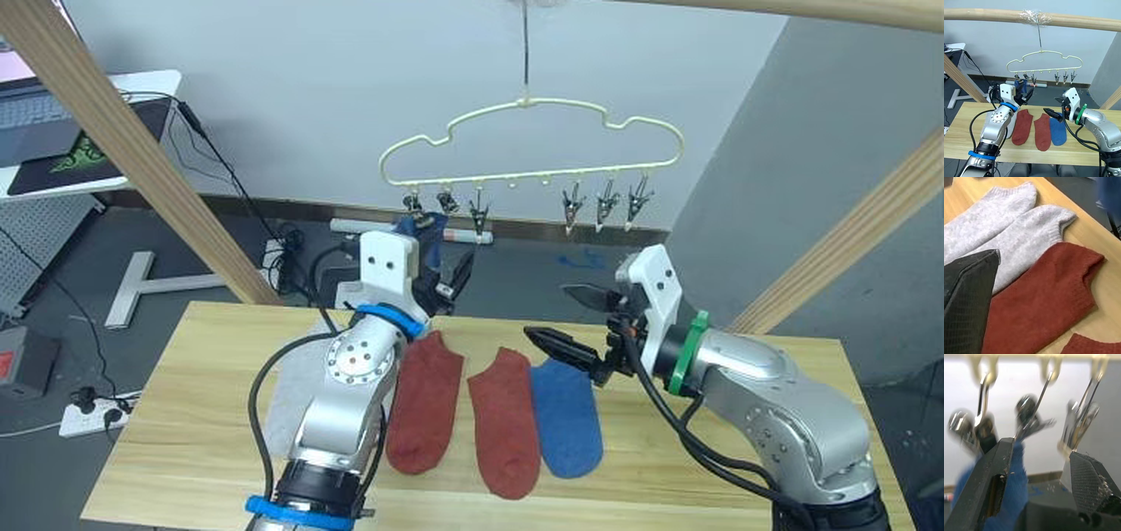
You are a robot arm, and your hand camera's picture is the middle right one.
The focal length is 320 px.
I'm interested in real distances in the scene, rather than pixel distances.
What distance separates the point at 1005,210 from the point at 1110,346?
23.6cm

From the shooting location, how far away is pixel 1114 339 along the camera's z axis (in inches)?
11.24

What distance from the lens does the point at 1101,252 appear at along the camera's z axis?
346 mm

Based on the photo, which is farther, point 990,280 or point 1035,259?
point 1035,259

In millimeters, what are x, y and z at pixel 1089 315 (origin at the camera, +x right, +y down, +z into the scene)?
(55, 47, 311)

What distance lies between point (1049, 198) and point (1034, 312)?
0.166 metres

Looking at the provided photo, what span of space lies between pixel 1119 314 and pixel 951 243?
0.233 metres

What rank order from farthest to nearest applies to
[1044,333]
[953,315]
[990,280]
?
[1044,333], [990,280], [953,315]

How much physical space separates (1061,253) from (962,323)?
0.926ft

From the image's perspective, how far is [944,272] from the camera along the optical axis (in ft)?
0.278

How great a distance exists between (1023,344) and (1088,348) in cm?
6.4

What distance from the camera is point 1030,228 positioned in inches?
15.74

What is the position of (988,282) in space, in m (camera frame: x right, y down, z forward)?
(-0.012, 0.005, 0.098)

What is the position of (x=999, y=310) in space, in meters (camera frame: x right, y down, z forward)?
(-0.032, 0.045, 0.346)

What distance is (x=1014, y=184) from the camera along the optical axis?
0.469 m

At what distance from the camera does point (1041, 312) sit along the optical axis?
0.329m

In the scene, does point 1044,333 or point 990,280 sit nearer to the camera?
point 990,280

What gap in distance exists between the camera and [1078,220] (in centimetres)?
38.7

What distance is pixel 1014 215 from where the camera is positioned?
428 mm

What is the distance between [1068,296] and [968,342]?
0.247 metres

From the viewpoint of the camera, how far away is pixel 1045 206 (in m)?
0.409

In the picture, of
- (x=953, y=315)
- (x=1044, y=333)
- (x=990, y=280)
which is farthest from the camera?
(x=1044, y=333)

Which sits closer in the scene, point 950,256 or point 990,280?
point 990,280
